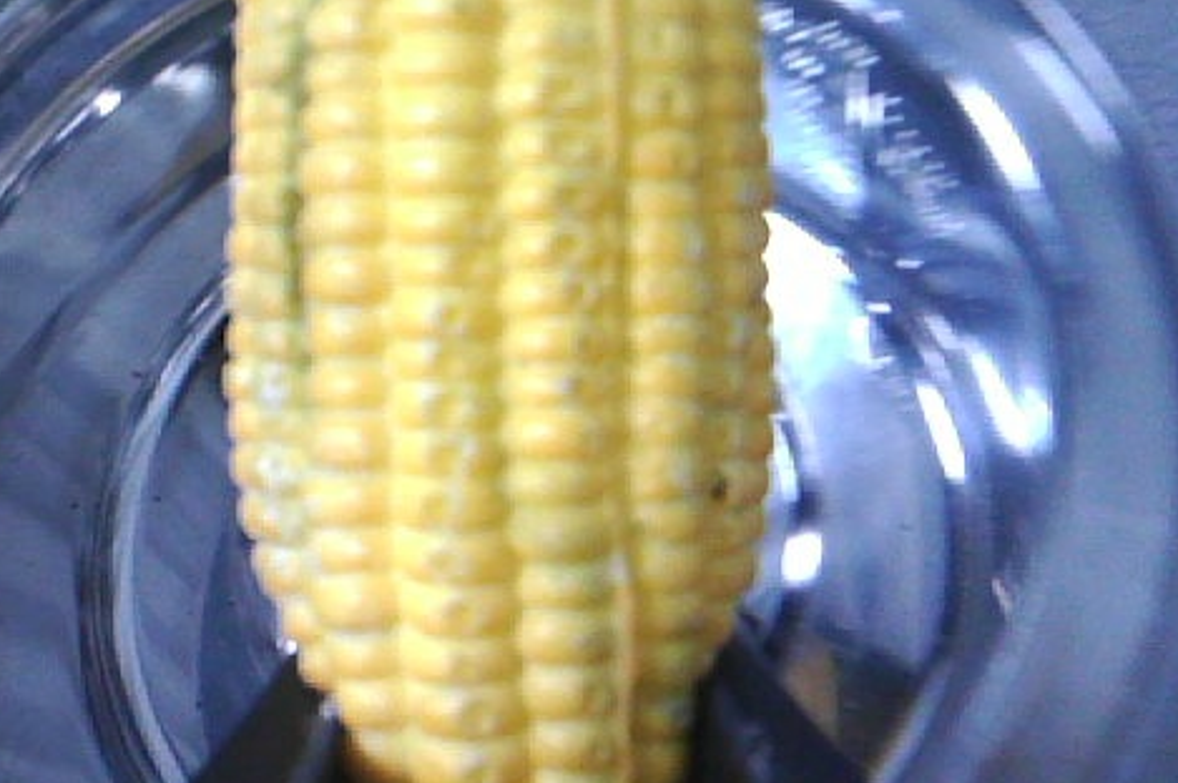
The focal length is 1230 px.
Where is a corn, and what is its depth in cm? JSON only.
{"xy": [501, 367], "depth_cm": 8.3}
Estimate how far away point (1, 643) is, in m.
0.24
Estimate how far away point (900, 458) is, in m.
0.25
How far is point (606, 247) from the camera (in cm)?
8.3
